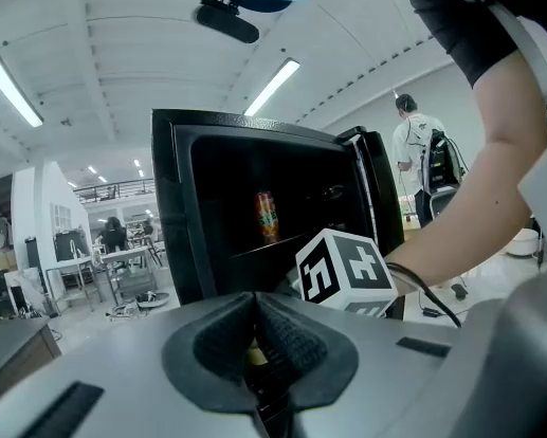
### camera to the container at (x=267, y=215) longer than camera to the surface at (x=193, y=234)? Answer in JSON.
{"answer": true}

### At which pixel can you see the mini fridge, and how far away, in m? Answer in JSON.
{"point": [166, 211], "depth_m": 0.133}

### Find the depth of the surface at (x=188, y=287). (in m) Answer in JSON.
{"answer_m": 0.139}

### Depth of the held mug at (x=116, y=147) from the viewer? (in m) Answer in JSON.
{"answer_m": null}

